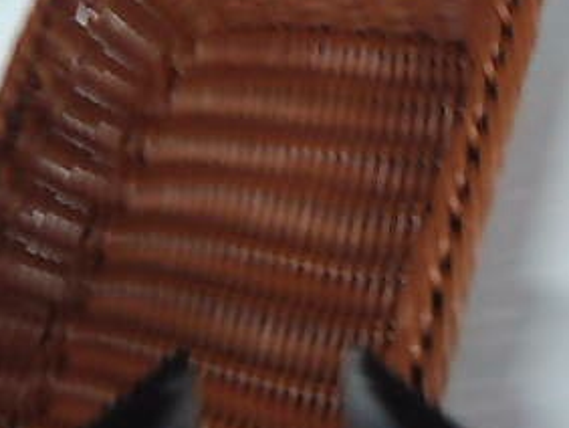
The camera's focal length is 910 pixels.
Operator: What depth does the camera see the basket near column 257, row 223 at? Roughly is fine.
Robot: about 348 mm
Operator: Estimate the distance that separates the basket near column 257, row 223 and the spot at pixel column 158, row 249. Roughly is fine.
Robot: about 42 mm
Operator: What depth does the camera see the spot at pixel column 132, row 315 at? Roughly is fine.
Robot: about 354 mm
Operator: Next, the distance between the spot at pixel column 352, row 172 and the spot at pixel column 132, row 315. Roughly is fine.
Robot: about 102 mm
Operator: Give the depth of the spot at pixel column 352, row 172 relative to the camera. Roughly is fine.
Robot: about 342 mm
